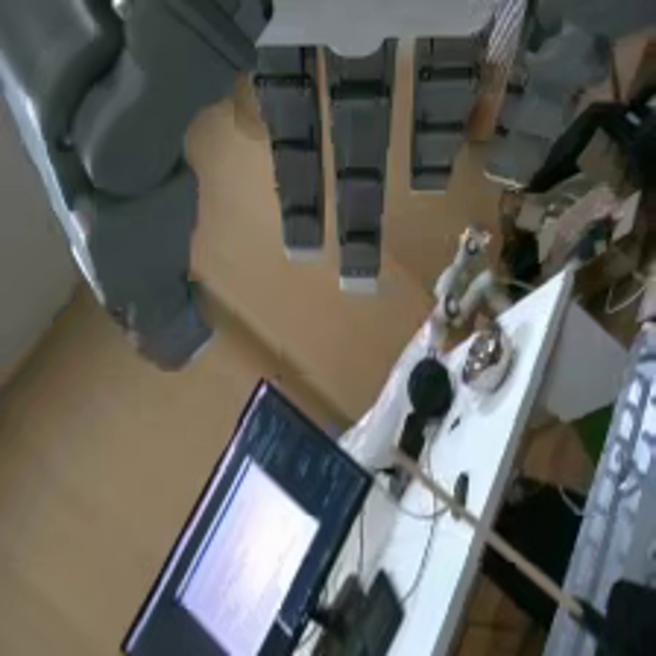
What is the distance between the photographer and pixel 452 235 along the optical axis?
124.32 inches

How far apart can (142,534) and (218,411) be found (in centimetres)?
69.9

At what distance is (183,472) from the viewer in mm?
2507

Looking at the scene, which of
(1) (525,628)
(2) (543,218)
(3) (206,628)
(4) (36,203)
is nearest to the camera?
(3) (206,628)

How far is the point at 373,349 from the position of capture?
8.818ft

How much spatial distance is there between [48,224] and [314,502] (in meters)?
1.836

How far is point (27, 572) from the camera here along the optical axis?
226.8 cm

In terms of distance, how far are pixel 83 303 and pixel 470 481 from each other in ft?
8.950

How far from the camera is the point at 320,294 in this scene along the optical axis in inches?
107.40

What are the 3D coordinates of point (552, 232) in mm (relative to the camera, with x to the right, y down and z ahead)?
(1181, -380, 2143)

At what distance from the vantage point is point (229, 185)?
9.235 ft

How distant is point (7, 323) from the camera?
2.128 m

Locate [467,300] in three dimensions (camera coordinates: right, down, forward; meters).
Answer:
(0.847, -0.125, 2.521)

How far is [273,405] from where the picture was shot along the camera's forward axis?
96.2 cm

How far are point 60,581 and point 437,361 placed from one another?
8.128ft

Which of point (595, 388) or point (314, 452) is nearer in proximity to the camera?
point (595, 388)

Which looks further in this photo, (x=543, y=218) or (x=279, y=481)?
(x=543, y=218)
